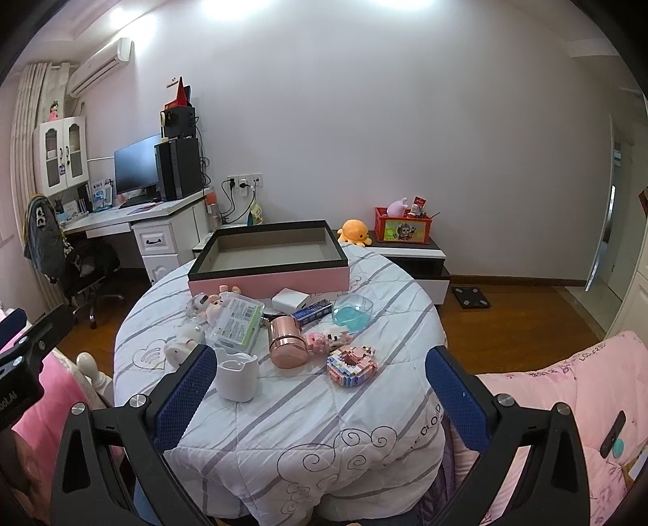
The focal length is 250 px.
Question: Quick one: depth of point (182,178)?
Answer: 1224 mm.

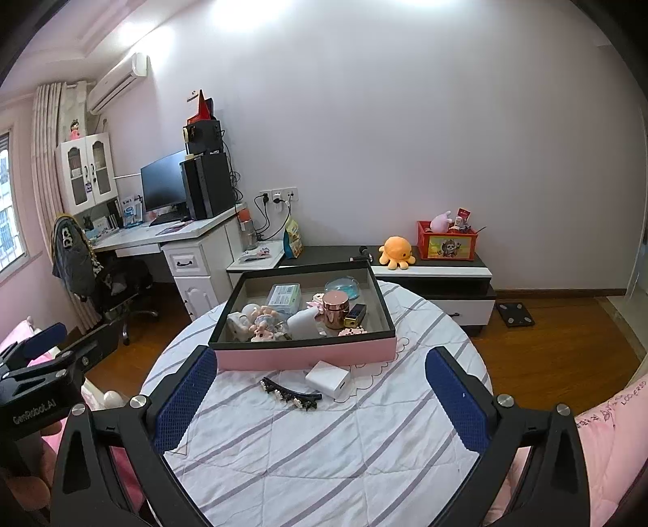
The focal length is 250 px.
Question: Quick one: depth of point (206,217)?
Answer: 1316 mm.

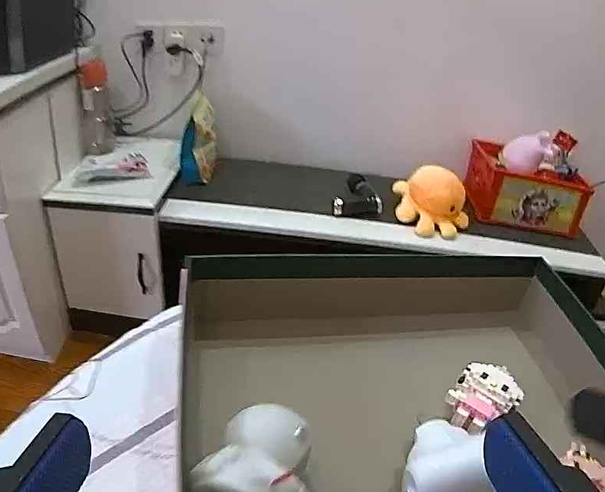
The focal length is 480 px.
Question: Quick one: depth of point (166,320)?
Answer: 338 mm.

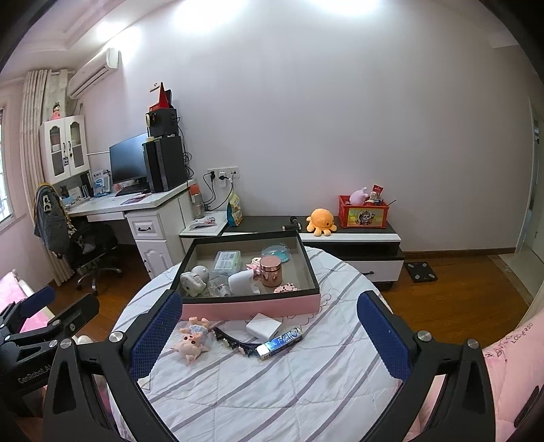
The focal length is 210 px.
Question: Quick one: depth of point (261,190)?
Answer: 1541 mm.

